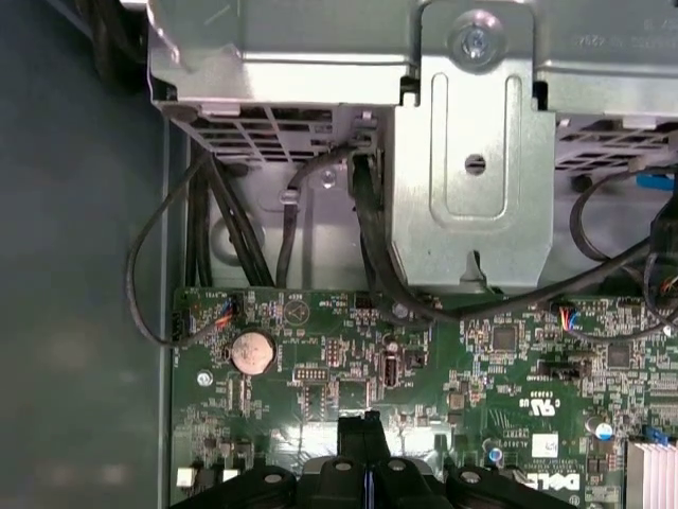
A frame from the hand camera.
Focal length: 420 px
1. I'm trying to figure out how much farther back the surface at (152, 273) is than the surface at (368, 106). Any idea? Give it in cm.
5.9 cm.
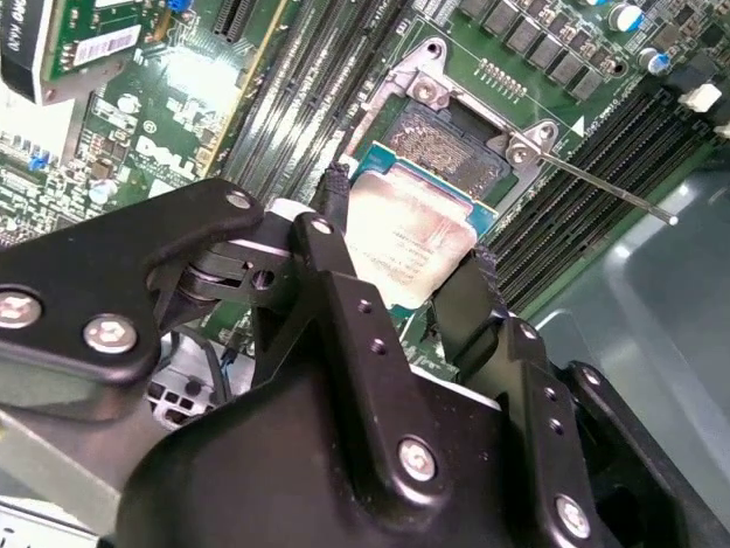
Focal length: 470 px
2. I'm trying to figure out how much farther back the surface at (30, 171) is than the surface at (245, 83). Any idea? Give it in cm.
5.9 cm.
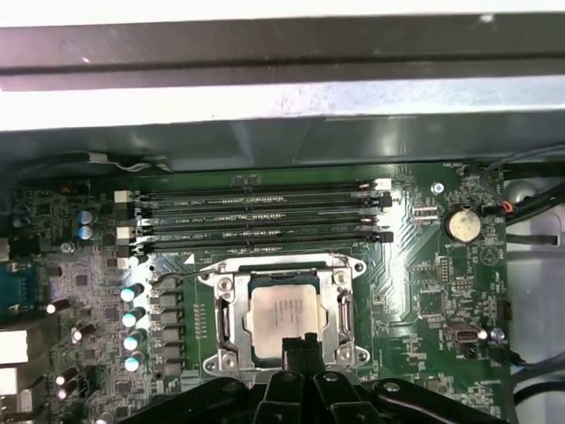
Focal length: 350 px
3. I'm trying to figure out how much farther back the surface at (432, 222) is than the surface at (178, 71). Any idea? Give it in cm.
15.4 cm.
